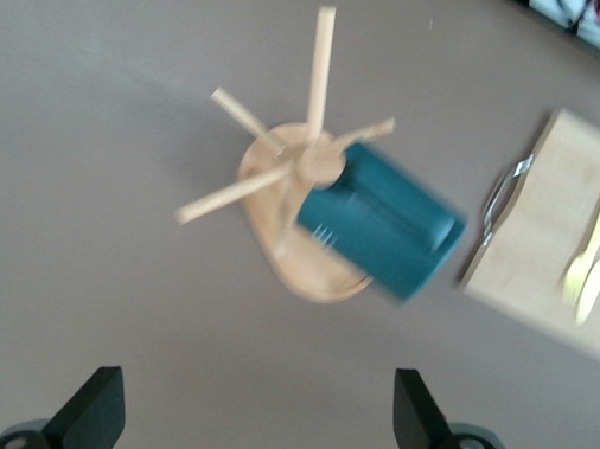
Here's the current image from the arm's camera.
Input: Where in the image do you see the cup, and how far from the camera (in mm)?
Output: <378, 236>, 298 mm
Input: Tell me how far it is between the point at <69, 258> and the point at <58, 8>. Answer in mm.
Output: Straight line: 276 mm.
